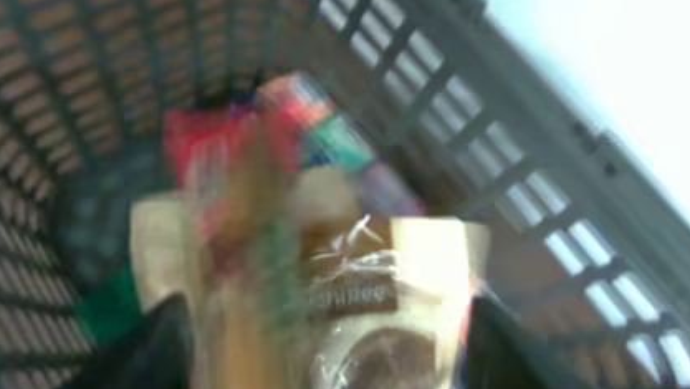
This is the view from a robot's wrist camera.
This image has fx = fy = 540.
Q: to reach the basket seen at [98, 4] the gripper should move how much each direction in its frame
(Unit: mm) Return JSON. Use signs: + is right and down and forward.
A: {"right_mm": -142, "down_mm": -3, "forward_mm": 250}
